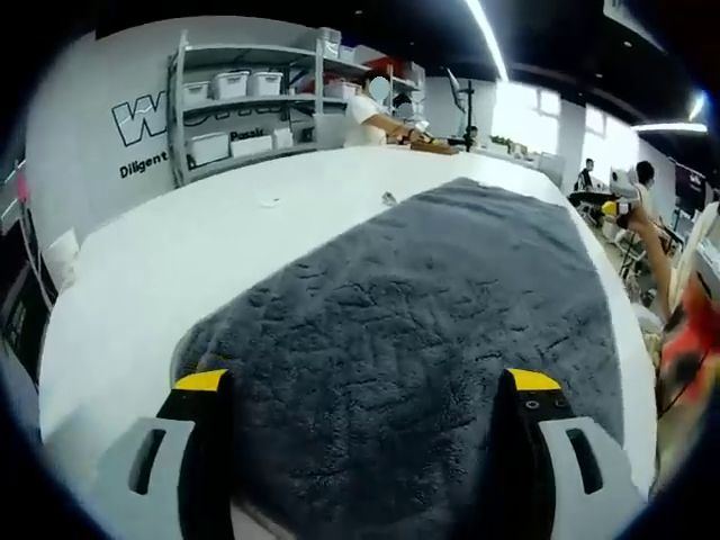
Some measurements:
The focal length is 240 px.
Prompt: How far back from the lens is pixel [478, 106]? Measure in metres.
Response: 4.492 metres.

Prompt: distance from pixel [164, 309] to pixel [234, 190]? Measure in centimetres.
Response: 43.2 centimetres.

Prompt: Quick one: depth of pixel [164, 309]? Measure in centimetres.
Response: 15.8 centimetres.

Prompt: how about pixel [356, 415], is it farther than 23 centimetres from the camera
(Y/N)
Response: N.

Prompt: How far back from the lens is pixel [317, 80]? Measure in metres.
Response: 1.931 metres.

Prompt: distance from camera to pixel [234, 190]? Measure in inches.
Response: 19.6 inches.

